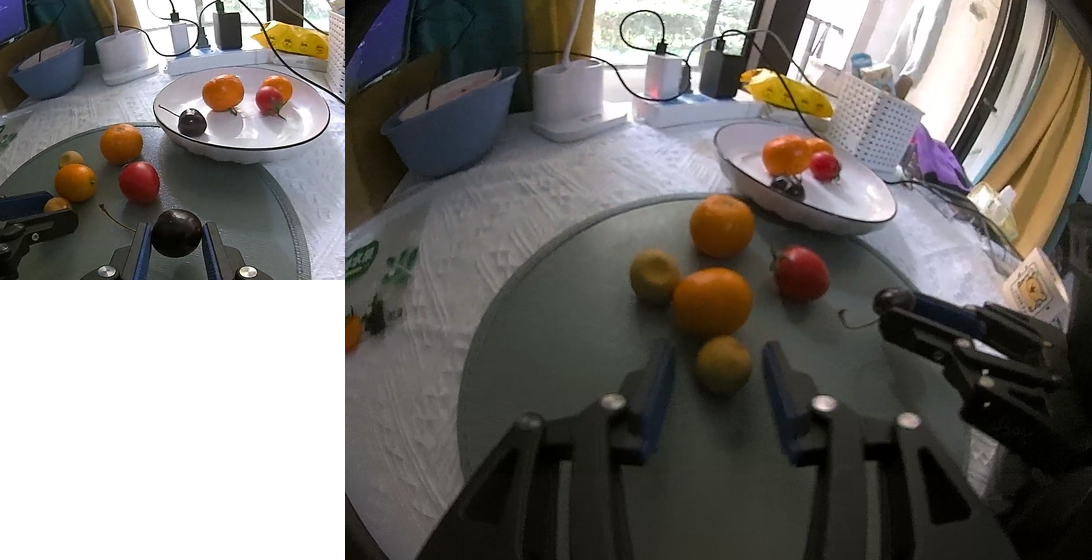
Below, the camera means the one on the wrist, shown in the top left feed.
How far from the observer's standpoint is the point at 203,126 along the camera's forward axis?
0.657ft

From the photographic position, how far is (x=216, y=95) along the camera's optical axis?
22.1cm

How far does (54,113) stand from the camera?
13.15 inches

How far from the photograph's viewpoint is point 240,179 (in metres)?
0.172

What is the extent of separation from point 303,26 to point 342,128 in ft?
0.941

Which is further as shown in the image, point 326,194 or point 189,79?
point 189,79

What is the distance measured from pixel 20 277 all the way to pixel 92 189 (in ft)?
0.322

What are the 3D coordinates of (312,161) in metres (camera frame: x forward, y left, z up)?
(0.173, -0.122, -0.016)

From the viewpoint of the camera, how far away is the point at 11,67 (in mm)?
379

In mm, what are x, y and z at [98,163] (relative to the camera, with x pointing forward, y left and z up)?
(215, 73, -22)

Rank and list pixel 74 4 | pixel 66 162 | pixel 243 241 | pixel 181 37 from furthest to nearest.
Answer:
1. pixel 74 4
2. pixel 181 37
3. pixel 66 162
4. pixel 243 241

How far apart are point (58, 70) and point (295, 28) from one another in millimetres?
403

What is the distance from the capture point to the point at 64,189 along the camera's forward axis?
0.166 meters

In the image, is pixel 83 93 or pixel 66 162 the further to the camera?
pixel 83 93

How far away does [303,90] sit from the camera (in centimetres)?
22.5

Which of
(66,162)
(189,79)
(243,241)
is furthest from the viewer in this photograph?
(189,79)

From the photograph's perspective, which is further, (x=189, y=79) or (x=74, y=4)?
(x=74, y=4)

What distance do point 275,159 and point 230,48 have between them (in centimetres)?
26.2

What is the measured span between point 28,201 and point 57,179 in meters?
0.032

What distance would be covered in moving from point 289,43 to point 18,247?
421 millimetres

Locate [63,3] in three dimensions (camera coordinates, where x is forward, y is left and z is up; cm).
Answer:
(42.0, 25.0, 32.7)

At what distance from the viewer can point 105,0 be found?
14.31 inches

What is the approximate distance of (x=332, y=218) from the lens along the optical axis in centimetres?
12.8
